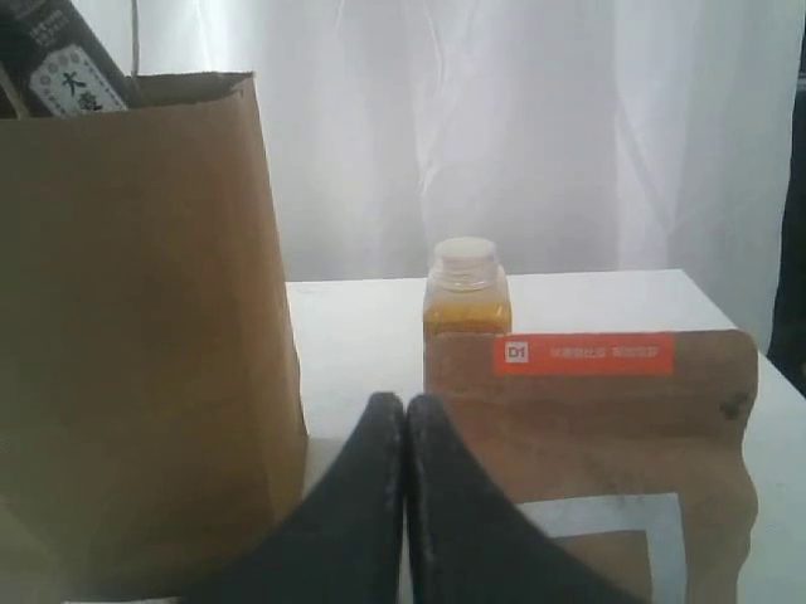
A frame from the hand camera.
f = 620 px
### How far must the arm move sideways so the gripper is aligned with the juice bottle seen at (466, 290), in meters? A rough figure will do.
0.04 m to the right

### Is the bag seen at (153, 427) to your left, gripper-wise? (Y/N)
Y

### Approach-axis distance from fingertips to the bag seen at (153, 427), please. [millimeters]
131 mm

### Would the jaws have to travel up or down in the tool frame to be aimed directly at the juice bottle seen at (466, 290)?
down

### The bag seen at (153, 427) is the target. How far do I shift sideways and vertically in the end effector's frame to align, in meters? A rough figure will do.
0.11 m to the left / 0.08 m down

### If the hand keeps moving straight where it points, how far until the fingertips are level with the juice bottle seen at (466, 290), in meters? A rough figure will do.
0.24 m

